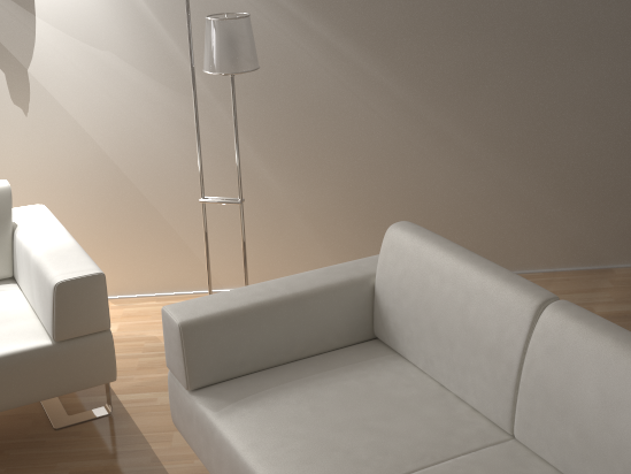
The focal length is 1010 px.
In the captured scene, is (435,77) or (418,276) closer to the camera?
(418,276)

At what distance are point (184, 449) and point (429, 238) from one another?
109cm

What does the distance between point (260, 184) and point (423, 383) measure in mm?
1758

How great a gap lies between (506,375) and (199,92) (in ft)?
7.12

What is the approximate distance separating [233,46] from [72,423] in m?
1.41

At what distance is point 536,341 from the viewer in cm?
247

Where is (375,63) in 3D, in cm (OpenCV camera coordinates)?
(25, -74, 423)

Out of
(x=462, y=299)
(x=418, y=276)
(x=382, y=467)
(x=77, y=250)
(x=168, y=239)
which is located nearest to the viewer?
(x=382, y=467)

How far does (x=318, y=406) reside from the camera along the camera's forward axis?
9.02ft

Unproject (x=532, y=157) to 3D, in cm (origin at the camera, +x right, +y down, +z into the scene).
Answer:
(95, -35, 440)

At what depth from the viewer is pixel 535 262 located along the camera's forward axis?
4568 millimetres

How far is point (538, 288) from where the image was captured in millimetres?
2563

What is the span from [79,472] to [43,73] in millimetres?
1747

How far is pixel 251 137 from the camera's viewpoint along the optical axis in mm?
4322

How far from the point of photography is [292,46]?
419cm

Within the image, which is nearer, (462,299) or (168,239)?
(462,299)

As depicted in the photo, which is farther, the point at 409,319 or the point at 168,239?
the point at 168,239

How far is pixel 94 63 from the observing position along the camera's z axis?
419 cm

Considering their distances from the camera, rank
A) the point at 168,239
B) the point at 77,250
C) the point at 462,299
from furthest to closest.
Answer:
1. the point at 168,239
2. the point at 77,250
3. the point at 462,299

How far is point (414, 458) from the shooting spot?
2.50m

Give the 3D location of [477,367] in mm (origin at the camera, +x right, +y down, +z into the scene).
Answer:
(422, 335, 2659)

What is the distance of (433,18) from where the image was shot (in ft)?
13.7

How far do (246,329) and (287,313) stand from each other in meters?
0.14
